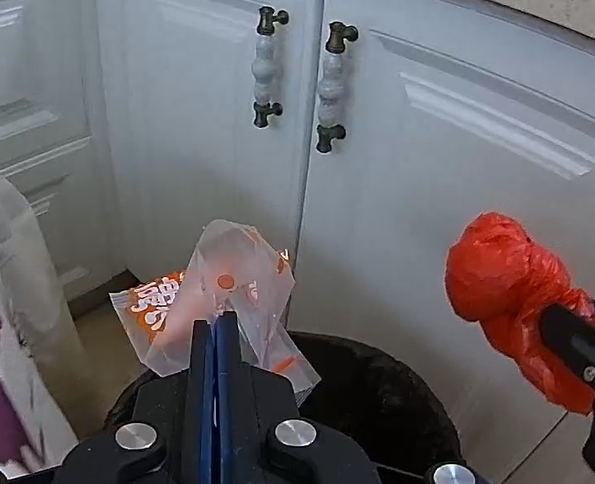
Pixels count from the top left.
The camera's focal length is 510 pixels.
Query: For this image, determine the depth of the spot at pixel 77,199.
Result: 78.0 cm or so.
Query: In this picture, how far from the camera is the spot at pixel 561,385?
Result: About 16.9 cm from the camera.
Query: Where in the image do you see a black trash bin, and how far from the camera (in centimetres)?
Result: 380,397, 42.6 cm
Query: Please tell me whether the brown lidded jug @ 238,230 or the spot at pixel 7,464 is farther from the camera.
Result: I can't see the brown lidded jug here.
